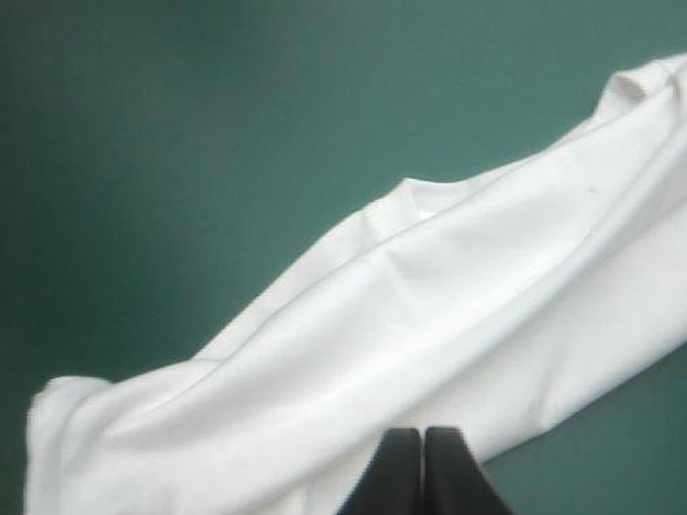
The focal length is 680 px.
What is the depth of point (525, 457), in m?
0.298
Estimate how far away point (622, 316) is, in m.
0.305
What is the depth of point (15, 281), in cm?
31.5
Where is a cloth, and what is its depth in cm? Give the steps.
Pixel: (483, 303)
Opposite edges: (385, 195), (528, 437)
Apparent size = sqrt((528 - 385)^2 + (437 - 195)^2) = 281 px
Actual size ≈ 13.1 cm
Depth = focal length * actual size / apparent size = 680 * 13.1 / 281 = 31.7 cm
